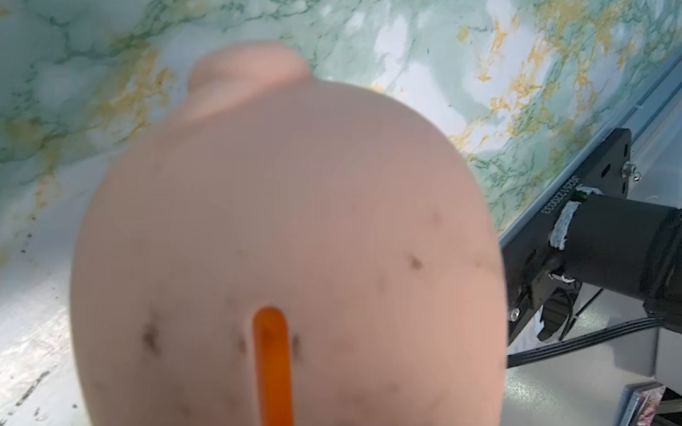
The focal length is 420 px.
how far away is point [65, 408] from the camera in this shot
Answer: 13.4 centimetres
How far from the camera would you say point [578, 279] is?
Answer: 33.4 centimetres
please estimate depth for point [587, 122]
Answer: 35.6 centimetres
